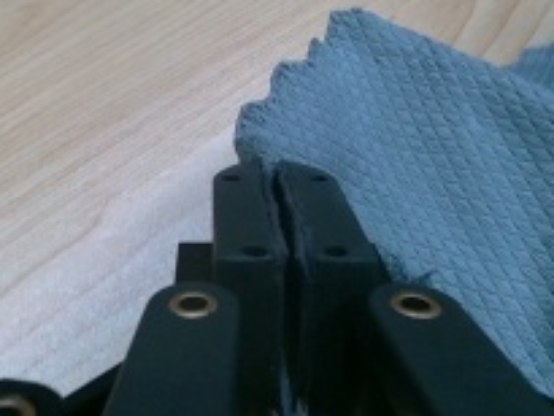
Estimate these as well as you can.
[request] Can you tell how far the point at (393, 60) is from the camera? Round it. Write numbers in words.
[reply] Seventeen centimetres.
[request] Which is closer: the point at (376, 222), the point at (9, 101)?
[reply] The point at (376, 222).
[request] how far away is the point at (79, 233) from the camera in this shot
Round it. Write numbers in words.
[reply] Seventeen centimetres.
